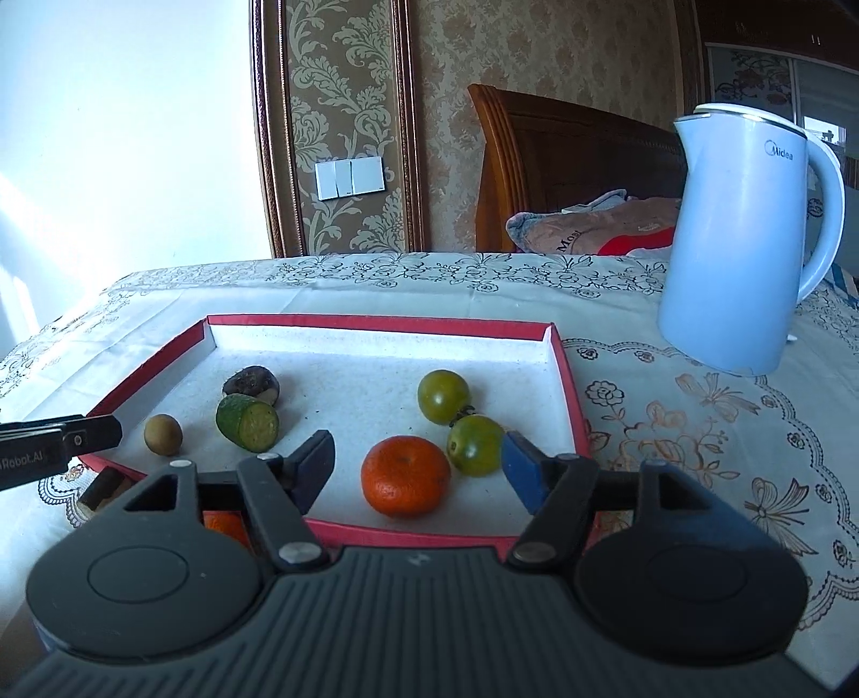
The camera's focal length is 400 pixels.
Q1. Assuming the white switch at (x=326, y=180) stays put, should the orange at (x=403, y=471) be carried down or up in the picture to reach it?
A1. up

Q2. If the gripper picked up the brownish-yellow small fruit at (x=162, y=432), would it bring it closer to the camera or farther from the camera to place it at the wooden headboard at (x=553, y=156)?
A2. farther

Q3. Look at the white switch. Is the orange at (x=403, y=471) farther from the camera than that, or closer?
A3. closer

